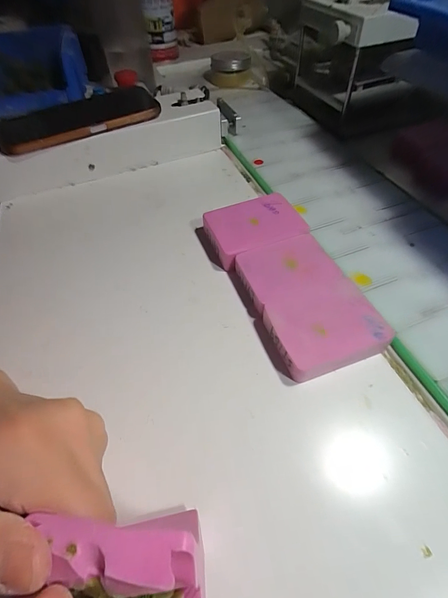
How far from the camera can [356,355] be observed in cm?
20.7

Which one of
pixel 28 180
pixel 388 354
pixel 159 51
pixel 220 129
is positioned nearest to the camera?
pixel 388 354

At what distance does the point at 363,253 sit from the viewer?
0.270 meters

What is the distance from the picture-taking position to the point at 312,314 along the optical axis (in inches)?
8.70

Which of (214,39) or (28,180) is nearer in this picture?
(28,180)

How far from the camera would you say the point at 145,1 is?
0.520 metres

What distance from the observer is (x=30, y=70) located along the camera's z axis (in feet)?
1.515

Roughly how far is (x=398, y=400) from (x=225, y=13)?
788mm

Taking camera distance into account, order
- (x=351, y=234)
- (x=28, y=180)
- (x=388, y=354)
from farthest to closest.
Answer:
1. (x=28, y=180)
2. (x=351, y=234)
3. (x=388, y=354)

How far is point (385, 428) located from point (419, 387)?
52.9cm

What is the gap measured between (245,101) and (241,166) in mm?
151

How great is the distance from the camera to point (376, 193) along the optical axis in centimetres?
31.5

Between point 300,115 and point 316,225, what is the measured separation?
0.206 metres

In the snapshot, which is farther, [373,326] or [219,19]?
[219,19]

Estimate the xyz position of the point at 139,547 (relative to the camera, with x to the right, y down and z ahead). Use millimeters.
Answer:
(-25, 73, 97)

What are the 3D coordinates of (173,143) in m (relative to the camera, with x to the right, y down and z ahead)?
(-0.056, -0.173, 0.367)

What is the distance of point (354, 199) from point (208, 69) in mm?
412

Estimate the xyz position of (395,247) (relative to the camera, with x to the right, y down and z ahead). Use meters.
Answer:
(0.140, -0.042, 0.269)

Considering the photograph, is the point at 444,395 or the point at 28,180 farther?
the point at 28,180

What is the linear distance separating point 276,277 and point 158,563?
184 millimetres

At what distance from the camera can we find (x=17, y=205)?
34.4cm

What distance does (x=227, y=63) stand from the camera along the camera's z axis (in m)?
0.503

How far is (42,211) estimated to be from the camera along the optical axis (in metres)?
0.351
